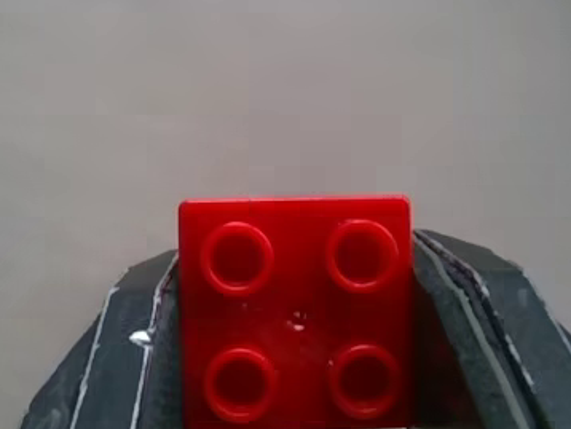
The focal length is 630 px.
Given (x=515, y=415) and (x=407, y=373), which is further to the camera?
(x=407, y=373)

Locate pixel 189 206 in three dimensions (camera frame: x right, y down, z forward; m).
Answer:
(-0.013, -0.001, 0.083)

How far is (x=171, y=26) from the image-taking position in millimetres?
135

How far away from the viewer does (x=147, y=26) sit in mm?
134

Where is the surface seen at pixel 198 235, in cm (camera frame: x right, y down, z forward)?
(-1.1, 0.3, 8.2)

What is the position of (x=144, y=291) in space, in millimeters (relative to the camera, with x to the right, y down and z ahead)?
(-17, 9, 76)

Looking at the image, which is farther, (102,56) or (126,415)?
(102,56)

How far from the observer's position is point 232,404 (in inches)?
3.16

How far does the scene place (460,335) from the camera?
6.9cm

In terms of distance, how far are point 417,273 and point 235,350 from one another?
0.03m

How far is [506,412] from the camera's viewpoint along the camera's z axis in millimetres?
62

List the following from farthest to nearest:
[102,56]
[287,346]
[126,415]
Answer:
[102,56]
[287,346]
[126,415]

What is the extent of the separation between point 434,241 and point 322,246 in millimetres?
16

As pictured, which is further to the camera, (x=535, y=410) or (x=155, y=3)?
(x=155, y=3)

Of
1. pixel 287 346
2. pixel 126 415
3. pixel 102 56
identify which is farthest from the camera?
pixel 102 56

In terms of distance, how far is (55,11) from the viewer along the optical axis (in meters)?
0.13

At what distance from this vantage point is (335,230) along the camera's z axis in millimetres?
83

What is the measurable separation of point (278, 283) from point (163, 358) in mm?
19

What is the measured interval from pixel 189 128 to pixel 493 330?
0.08 m

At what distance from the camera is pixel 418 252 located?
0.09 metres

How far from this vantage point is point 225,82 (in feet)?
0.44
